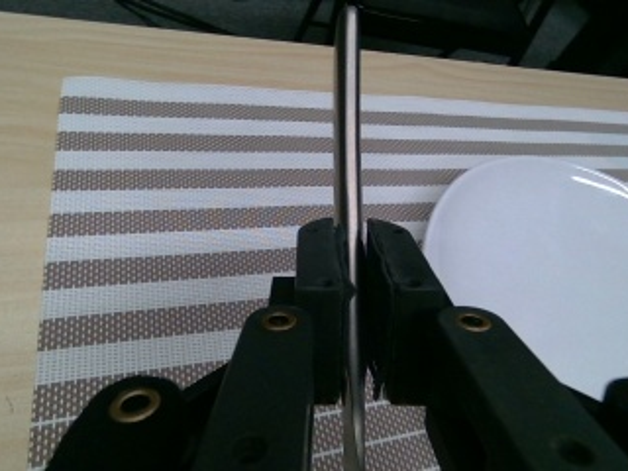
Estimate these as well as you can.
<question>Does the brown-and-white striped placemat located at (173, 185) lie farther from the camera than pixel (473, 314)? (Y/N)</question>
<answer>Y</answer>
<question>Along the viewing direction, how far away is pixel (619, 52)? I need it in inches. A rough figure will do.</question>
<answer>50 inches</answer>
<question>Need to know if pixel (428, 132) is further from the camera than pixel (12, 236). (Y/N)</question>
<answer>Y</answer>
